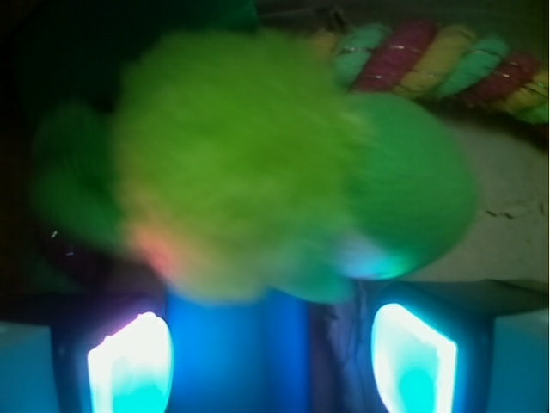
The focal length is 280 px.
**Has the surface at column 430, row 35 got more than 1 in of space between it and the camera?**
yes

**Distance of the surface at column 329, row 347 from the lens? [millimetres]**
78 mm

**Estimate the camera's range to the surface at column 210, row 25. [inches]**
2 in

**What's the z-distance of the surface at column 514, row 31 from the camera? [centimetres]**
8 cm

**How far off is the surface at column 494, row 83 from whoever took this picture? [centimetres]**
6 cm

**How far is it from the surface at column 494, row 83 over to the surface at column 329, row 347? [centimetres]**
8 cm

